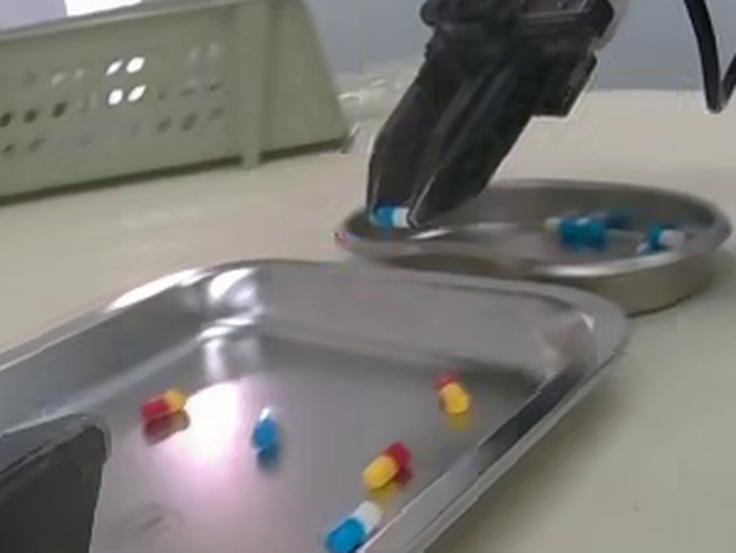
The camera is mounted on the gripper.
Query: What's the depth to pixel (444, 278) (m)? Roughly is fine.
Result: It's about 0.37 meters away.
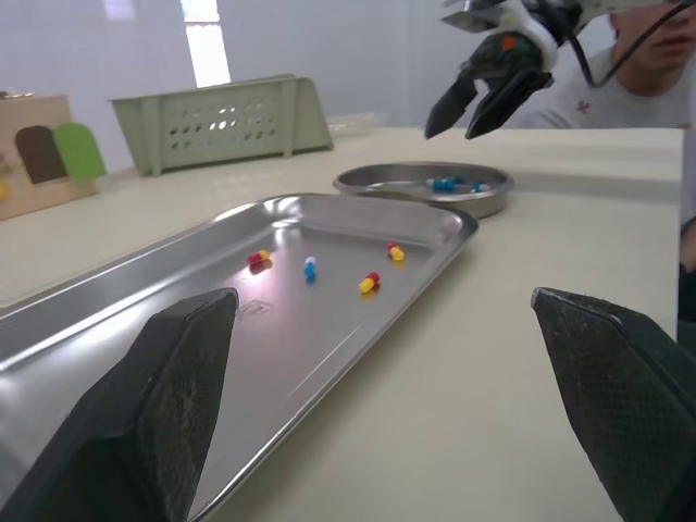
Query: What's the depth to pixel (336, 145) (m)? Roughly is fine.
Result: It's about 0.76 meters away.
